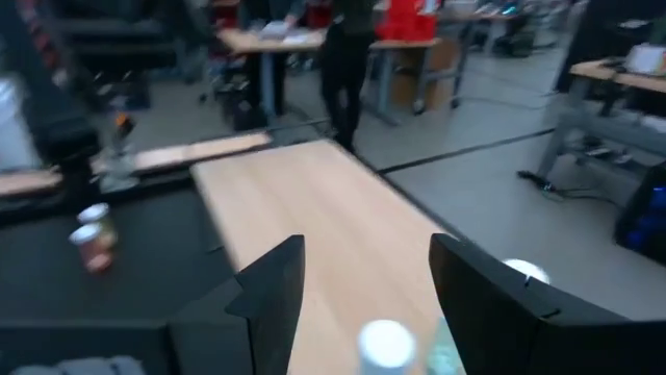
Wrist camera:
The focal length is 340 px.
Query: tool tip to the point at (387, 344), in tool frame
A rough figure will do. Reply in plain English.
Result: Getting the fingertips onto the point at (387, 344) requires moving 2 centimetres to the right, 7 centimetres down and 3 centimetres forward.
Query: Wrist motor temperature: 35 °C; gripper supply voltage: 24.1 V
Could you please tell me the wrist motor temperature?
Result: The wrist motor temperature is 35 °C.
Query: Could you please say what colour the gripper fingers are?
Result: The gripper fingers are black.
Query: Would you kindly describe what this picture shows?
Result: A blurry view past two gripper fingers shows a long table in a workshop-like room, with small containers nearby and a person standing in the background.
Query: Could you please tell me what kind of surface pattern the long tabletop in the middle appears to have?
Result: Light wood grain
